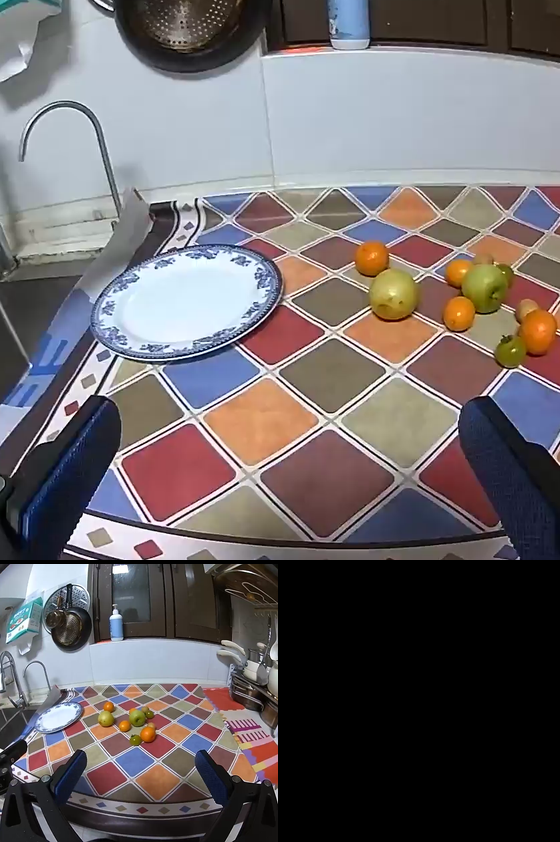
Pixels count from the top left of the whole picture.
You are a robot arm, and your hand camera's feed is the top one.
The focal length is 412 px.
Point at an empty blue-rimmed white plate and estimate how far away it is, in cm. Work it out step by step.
Pixel: (187, 303)
Opposite edges: (94, 335), (279, 270)
Size in the image = √((279 - 94)² + (335 - 270)²) = 196 px
Actual size ≈ 21.6 cm
Distance from the camera = focal length × actual size / size in the image = 412 × 21.6 / 196 = 45.4 cm
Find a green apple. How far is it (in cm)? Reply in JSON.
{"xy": [485, 288], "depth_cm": 36.9}
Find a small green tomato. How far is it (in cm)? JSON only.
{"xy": [510, 352], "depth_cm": 31.4}
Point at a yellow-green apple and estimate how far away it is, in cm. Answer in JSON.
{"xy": [393, 294], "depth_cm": 37.4}
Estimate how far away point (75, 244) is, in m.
0.641
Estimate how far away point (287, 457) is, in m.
0.275
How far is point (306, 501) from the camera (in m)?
0.242
